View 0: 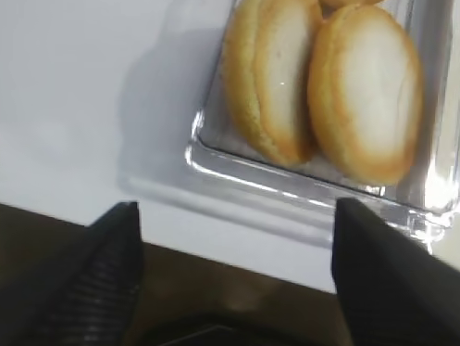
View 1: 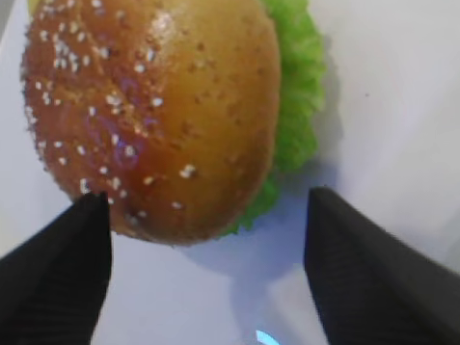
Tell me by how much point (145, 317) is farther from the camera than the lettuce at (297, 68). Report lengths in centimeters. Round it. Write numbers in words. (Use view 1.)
Eight centimetres.

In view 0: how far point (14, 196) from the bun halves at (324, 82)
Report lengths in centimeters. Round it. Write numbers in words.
Seventeen centimetres.

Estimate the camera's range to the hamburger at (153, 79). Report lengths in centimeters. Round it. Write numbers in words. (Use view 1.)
Eleven centimetres.

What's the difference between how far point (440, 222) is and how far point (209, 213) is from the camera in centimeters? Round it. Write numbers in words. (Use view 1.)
Three centimetres.

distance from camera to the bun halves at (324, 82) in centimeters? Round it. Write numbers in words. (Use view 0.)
Twenty-one centimetres.

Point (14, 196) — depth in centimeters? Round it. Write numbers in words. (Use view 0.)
Twenty-four centimetres.

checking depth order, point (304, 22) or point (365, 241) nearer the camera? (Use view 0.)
Point (365, 241).

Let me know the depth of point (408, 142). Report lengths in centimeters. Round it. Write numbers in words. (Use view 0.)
Twenty-five centimetres.

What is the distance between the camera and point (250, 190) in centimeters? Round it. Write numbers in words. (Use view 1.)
Thirteen centimetres.

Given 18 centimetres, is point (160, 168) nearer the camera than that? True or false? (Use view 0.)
False.

